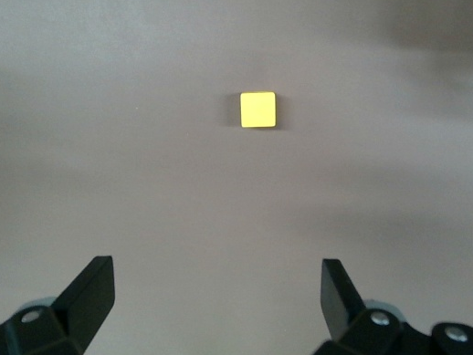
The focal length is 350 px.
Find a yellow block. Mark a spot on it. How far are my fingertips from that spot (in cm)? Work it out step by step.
Where the fingertips would meet: at (221, 267), depth ≈ 16.4 cm
Yellow block: at (257, 105), depth ≈ 51.6 cm
Ahead = object depth - fingertip depth = 51.6 - 16.4 = 35.2 cm
Right of the fingertips ≈ 2.9 cm
Down from the fingertips ≈ -10.9 cm
Distance = √(ahead² + right² + down²) = √(35.2² + 2.9² + (-10.9)²) = 37.0 cm
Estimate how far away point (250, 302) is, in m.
0.62
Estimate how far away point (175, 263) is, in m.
0.61
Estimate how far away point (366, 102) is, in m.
0.55
